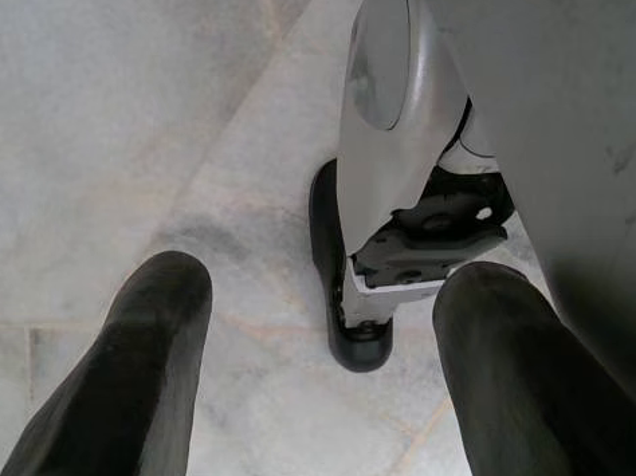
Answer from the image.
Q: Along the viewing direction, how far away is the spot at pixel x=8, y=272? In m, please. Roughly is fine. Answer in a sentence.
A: From the viewpoint of this photo, the spot at pixel x=8, y=272 is 0.52 metres away.
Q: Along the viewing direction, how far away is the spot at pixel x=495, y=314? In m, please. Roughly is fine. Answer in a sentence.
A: From the viewpoint of this photo, the spot at pixel x=495, y=314 is 0.08 metres away.
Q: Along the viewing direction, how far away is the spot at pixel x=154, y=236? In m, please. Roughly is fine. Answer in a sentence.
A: From the viewpoint of this photo, the spot at pixel x=154, y=236 is 0.52 metres away.
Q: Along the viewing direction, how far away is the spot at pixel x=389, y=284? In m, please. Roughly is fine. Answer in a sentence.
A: From the viewpoint of this photo, the spot at pixel x=389, y=284 is 0.34 metres away.
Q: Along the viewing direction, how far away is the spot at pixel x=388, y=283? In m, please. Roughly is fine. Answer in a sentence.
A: From the viewpoint of this photo, the spot at pixel x=388, y=283 is 0.33 metres away.
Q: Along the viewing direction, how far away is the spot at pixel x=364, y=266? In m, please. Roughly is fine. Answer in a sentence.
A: From the viewpoint of this photo, the spot at pixel x=364, y=266 is 0.31 metres away.
